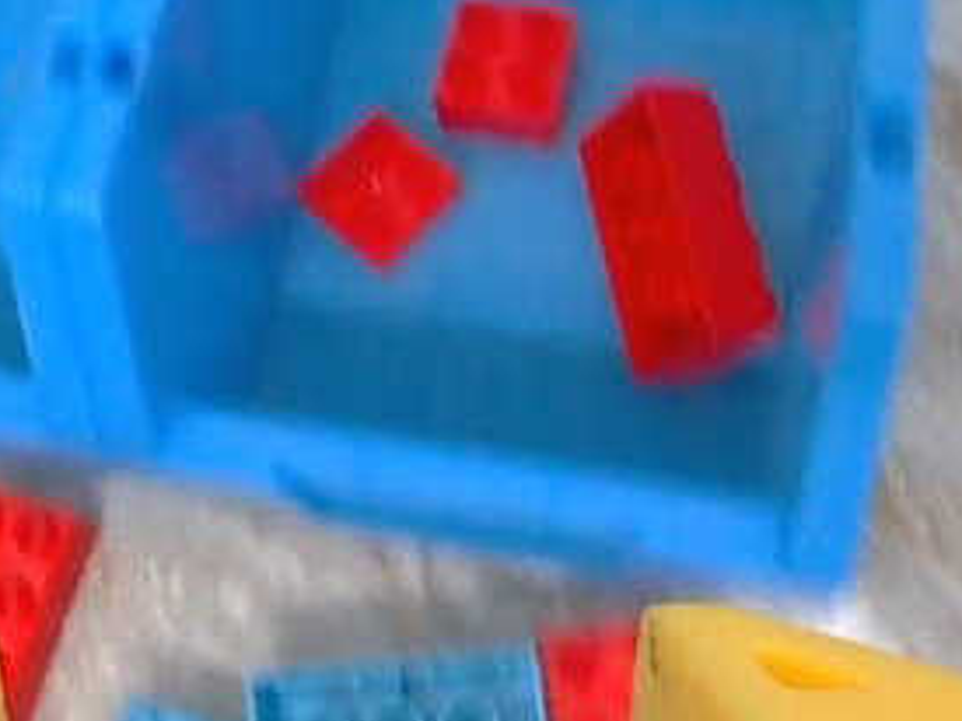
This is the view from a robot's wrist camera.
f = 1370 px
If you removed whichever of the glossy red studded brick at (379, 187) or the red lego at (690, 285) is further right in the image, which would remain? -> The glossy red studded brick.
If the wrist camera were rolled a half turn about its viewing axis before the shot, which side of the glossy red studded brick at (379, 187) would the red lego at (690, 285) appear on, left or right? -> Left.
